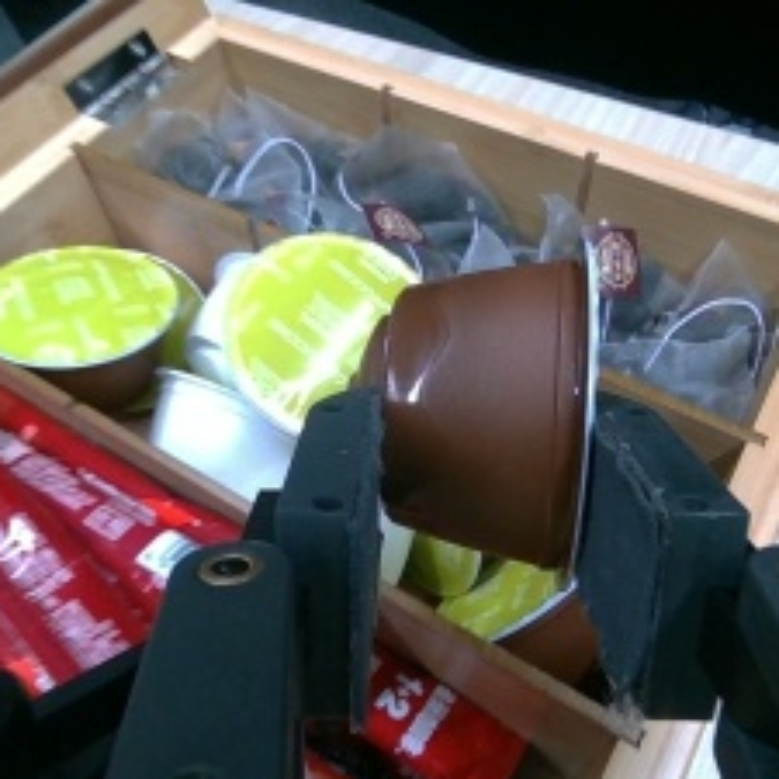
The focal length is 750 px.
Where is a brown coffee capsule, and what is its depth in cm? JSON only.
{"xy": [482, 406], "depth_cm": 10.2}
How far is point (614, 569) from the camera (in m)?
0.089
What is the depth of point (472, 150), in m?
0.233
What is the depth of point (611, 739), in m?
0.134
